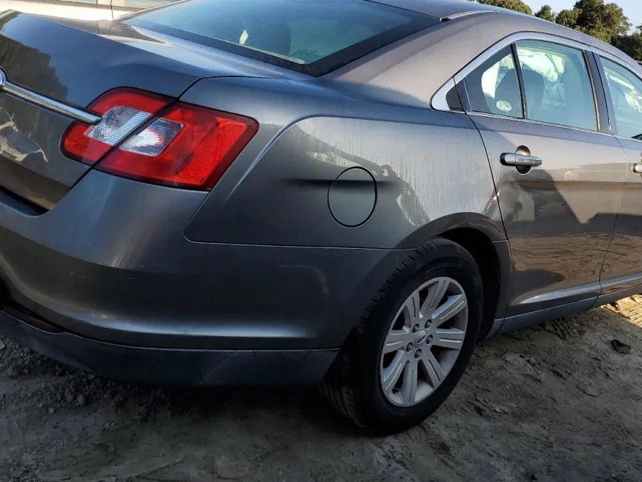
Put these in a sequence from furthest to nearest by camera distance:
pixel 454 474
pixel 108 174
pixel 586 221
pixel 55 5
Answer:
pixel 55 5
pixel 586 221
pixel 454 474
pixel 108 174

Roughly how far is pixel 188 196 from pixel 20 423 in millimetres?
1108

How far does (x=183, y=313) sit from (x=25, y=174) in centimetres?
64

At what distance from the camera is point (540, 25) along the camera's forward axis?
3.40 meters

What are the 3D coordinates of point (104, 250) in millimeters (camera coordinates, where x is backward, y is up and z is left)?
(-2021, -25, 582)

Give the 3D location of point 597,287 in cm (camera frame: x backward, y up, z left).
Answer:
(-387, -24, -144)

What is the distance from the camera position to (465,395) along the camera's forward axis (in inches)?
132

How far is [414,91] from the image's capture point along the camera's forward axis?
264 cm

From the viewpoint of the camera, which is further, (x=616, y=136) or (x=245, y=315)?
(x=616, y=136)

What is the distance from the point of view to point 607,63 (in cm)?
388

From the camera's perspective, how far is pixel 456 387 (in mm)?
3406

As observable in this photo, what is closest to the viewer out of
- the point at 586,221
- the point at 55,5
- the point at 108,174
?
the point at 108,174

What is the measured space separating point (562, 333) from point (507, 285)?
4.77 ft

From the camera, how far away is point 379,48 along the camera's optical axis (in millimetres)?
2691

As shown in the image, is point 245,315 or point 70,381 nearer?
point 245,315

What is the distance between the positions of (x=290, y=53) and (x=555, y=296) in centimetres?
177

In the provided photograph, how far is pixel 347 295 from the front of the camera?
2396 mm

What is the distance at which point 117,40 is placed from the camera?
2362 millimetres

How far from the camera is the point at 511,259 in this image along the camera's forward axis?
3.08 m

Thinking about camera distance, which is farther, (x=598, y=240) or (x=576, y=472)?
(x=598, y=240)

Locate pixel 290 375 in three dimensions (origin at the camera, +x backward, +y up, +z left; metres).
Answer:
(-2.40, -0.43, 0.10)

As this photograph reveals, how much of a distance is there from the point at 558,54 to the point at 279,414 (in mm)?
2106

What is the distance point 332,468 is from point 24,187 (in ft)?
4.53
